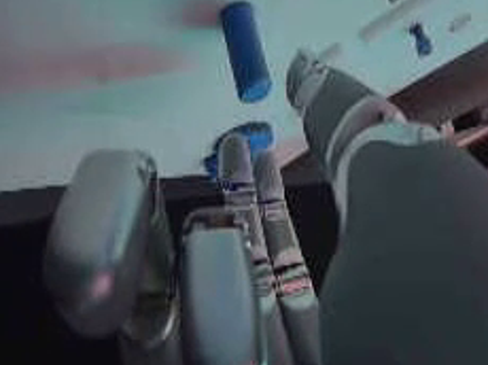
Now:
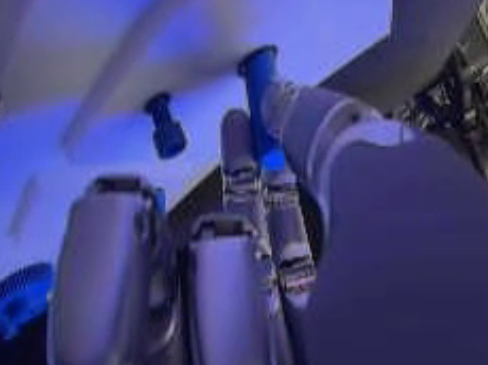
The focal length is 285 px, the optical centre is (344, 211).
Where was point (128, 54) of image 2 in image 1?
out of view
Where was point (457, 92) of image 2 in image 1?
out of view
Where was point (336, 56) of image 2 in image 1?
[484, 34]
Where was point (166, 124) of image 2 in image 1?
[424, 38]
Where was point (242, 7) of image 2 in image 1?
out of view
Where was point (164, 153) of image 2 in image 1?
[422, 52]
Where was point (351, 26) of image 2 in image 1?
out of view
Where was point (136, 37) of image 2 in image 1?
out of view
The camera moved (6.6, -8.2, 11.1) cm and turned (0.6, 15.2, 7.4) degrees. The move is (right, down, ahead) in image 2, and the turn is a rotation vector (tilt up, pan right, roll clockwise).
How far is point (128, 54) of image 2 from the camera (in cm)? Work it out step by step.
Same point in image 1: out of view, so can't triangulate
Depth by eye ≈ 7.3 cm
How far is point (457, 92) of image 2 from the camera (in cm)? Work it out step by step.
Same point in image 1: out of view, so can't triangulate
Depth by eye ≈ 58.6 cm
